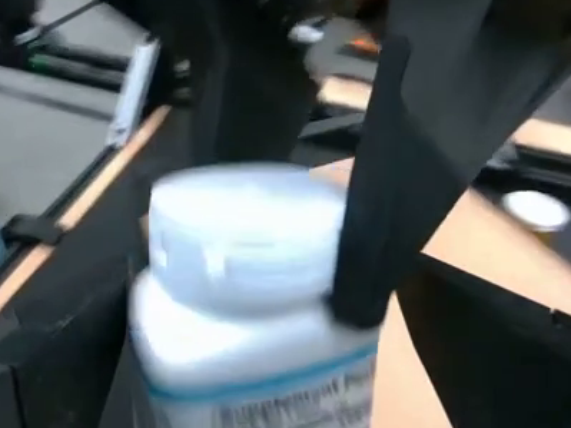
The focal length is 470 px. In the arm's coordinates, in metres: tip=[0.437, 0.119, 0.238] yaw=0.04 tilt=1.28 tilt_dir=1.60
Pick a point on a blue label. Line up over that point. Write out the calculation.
Blue label: pixel (258, 390)
Where the gripper would land: (264, 269)
Offset right in the image ~ -0.004 m
Offset up in the image ~ -0.032 m
Image right, in the arm's axes = (cos(yaw), sin(yaw)) = (cos(0.04), sin(0.04)) = (0.999, 0.040)
Image up, in the arm's axes = (-sin(yaw), cos(yaw)) = (-0.040, 0.999)
Move = offset right * image right + offset up * image up = -0.004 * (0.999, 0.040) + (-0.032) * (-0.040, 0.999) = (-0.003, -0.032) m
Goal = tip + move = (0.437, 0.119) + (-0.003, -0.032) = (0.434, 0.087) m
Distance to move = sqrt((-0.003)**2 + (-0.032)**2) = 0.032 m
Lined up to begin with (within 0.02 m)? 0.032 >= 0.02, so no
